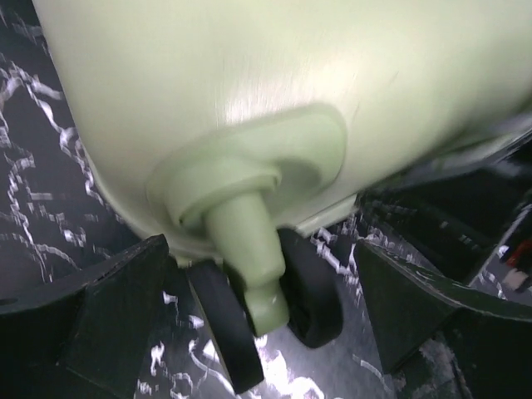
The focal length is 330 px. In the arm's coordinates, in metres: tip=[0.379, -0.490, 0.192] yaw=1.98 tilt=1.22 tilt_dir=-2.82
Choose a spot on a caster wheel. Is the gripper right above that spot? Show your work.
Caster wheel: pixel (307, 282)
Going straight down, the gripper lands at: (263, 244)
Offset right in the picture ~ 0.011 m
Offset up in the picture ~ -0.019 m
Picture right, in the arm's axes = (cos(yaw), sin(yaw)) = (cos(1.98), sin(1.98)) = (-0.398, 0.917)
Picture up, in the arm's axes = (-sin(yaw), cos(yaw)) = (-0.917, -0.398)
Move = offset right * picture right + offset up * picture up = 0.011 * (-0.398, 0.917) + (-0.019) * (-0.917, -0.398) = (0.013, 0.018) m
Goal = tip + move = (0.379, -0.490) + (0.013, 0.018) = (0.392, -0.472) m
Length of the move = sqrt(0.013**2 + 0.018**2) = 0.022 m
Lined up (within 0.02 m)? 0.022 >= 0.02, so no
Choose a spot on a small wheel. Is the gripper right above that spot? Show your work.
Small wheel: pixel (224, 316)
Going straight down, the gripper lands at: (263, 244)
Offset right in the picture ~ -0.019 m
Offset up in the picture ~ -0.032 m
Picture right, in the arm's axes = (cos(yaw), sin(yaw)) = (cos(1.98), sin(1.98)) = (-0.398, 0.917)
Picture up, in the arm's axes = (-sin(yaw), cos(yaw)) = (-0.917, -0.398)
Move = offset right * picture right + offset up * picture up = -0.019 * (-0.398, 0.917) + (-0.032) * (-0.917, -0.398) = (0.037, -0.005) m
Goal = tip + move = (0.379, -0.490) + (0.037, -0.005) = (0.416, -0.495) m
Length of the move = sqrt(0.037**2 + (-0.005)**2) = 0.037 m
Lined up (within 0.02 m)? 0.037 >= 0.02, so no
